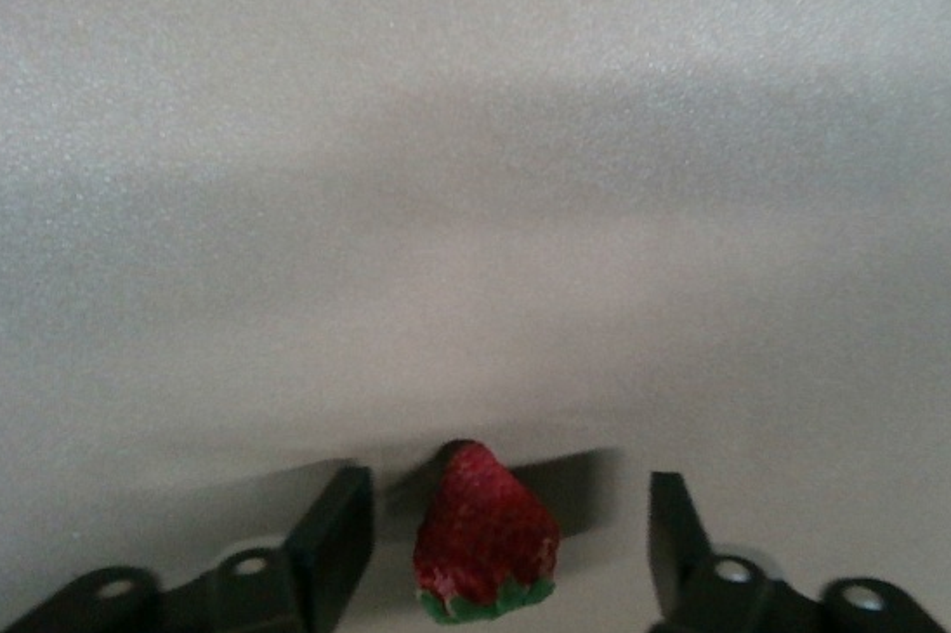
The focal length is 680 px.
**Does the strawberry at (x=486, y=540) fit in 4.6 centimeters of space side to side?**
Yes

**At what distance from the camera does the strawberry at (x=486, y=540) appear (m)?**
0.135

